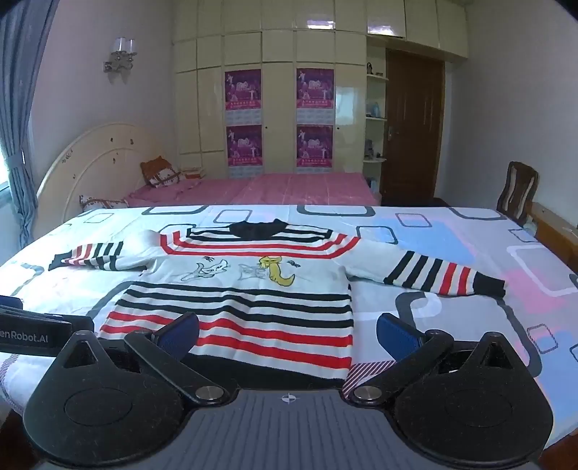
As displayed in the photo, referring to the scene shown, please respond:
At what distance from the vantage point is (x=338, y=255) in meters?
0.56

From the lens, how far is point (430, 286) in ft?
1.48

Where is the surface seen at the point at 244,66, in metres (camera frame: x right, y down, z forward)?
(-0.437, -1.807, 2.167)

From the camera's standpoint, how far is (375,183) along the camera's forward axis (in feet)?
10.05

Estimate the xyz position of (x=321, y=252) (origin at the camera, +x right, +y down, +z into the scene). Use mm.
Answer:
(70, 5, 572)

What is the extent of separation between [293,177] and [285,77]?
111.1 centimetres

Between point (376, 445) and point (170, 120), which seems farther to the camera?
point (170, 120)

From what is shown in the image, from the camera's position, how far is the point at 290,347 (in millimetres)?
341

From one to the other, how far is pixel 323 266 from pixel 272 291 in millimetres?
122

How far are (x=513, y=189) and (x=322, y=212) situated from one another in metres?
2.08

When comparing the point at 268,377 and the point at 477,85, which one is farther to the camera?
the point at 477,85

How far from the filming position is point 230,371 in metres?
0.30

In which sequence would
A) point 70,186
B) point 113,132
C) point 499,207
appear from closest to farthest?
point 70,186 → point 113,132 → point 499,207

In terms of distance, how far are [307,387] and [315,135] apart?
8.567 ft

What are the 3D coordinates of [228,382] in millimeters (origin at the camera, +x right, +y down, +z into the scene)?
(-73, 161, 292)

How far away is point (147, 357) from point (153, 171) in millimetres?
2277

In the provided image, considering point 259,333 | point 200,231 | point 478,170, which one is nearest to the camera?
point 259,333

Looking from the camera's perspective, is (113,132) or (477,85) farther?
(477,85)

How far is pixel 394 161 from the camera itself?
3.00 metres

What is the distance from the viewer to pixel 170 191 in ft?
6.31

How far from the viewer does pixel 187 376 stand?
0.06 metres

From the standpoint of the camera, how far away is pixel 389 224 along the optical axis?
2.329 ft

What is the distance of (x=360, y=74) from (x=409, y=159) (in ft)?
4.21
